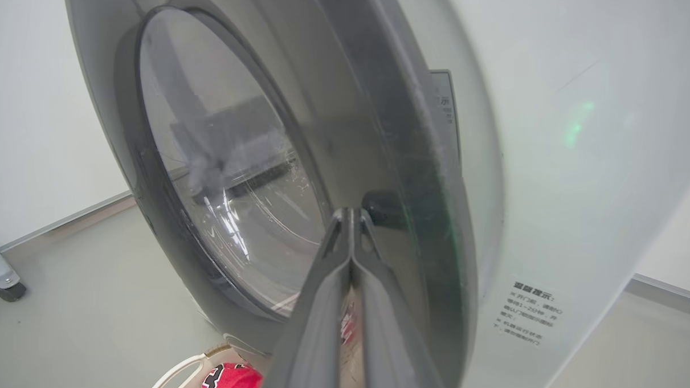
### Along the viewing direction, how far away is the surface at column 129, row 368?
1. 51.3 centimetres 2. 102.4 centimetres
1.

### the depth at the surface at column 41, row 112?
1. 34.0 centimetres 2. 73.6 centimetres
2.

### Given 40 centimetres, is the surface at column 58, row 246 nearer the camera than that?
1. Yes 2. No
2.

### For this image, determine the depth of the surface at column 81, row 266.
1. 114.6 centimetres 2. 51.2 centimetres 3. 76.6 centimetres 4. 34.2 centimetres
3.

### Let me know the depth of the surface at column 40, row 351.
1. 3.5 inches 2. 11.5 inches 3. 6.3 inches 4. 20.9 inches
4.

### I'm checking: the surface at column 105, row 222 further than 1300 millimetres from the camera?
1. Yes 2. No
2.

